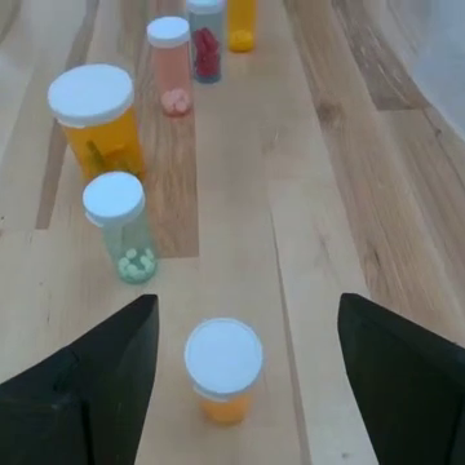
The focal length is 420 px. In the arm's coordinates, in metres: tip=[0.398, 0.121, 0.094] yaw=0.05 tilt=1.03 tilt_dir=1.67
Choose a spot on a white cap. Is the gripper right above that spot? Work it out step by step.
White cap: pixel (91, 91)
Where the gripper would land: (239, 359)
Offset right in the picture ≈ -0.068 m
Offset up in the picture ≈ 0.142 m
Picture right, in the arm's axes = (cos(yaw), sin(yaw)) = (cos(0.05), sin(0.05)) = (0.999, 0.050)
Picture up, in the arm's axes = (-sin(yaw), cos(yaw)) = (-0.050, 0.999)
Move = offset right · picture right + offset up · picture up = -0.068 · (0.999, 0.050) + 0.142 · (-0.050, 0.999) = (-0.075, 0.138) m
Goal = tip + move = (0.398, 0.121) + (-0.075, 0.138) = (0.323, 0.259) m
Length of the move = √((-0.075)² + 0.138²) = 0.157 m
Lined up (within 0.02 m)? 0.157 ≥ 0.02, so no
